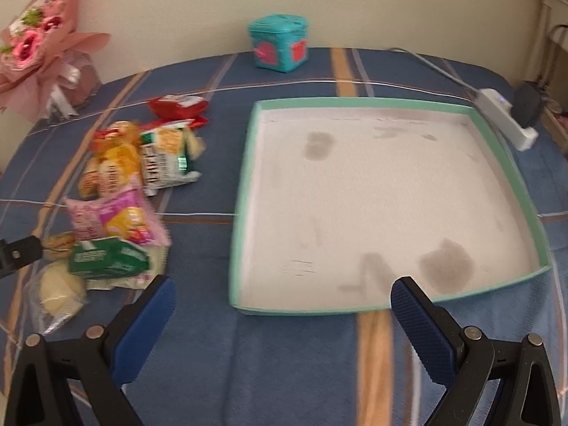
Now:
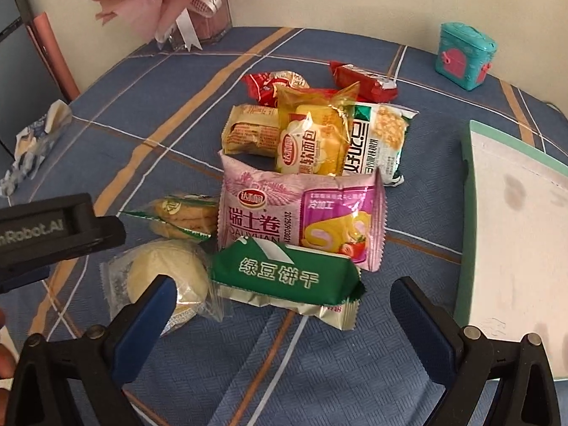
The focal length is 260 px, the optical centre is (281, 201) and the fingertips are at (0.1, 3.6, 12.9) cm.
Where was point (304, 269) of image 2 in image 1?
[99, 249]
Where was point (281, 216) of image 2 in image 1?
[93, 225]
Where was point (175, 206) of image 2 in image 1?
[52, 239]
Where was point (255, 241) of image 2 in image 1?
[81, 242]
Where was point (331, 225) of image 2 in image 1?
[115, 221]
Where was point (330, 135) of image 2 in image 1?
[124, 164]
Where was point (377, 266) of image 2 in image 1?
[169, 241]
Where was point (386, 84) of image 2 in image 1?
[188, 103]
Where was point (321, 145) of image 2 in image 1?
[120, 172]
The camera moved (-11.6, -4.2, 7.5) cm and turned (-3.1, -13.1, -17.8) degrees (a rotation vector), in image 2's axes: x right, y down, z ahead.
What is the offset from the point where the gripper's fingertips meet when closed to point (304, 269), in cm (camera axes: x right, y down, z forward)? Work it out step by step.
Match in image 1: (99, 249)
Lens distortion: too large to triangulate
Depth ≈ 11.7 cm
Right of the camera ≈ 1.1 cm
Down from the camera ≈ 3.2 cm
From the fingertips = (right, down, depth) - fingertips = (1.1, 3.2, 11.7) - (0.1, 3.6, 12.9) = (1.0, -0.4, -1.2) cm
Between the fingers? yes
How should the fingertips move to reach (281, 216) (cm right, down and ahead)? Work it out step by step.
Match in image 1: (93, 225)
Lens distortion: too large to triangulate
Depth ≈ 13.9 cm
Right of the camera = (x - centre x) × depth / focal length = (281 - 281) × 13.9 / 260 = 0.0 cm
Down from the camera = (y - centre y) × depth / focal length = (216 - 201) × 13.9 / 260 = 0.8 cm
From the fingertips = (right, down, depth) - fingertips = (0.0, 0.8, 13.9) - (0.1, 3.6, 12.9) = (-0.1, -2.8, 1.0) cm
Between the fingers? no
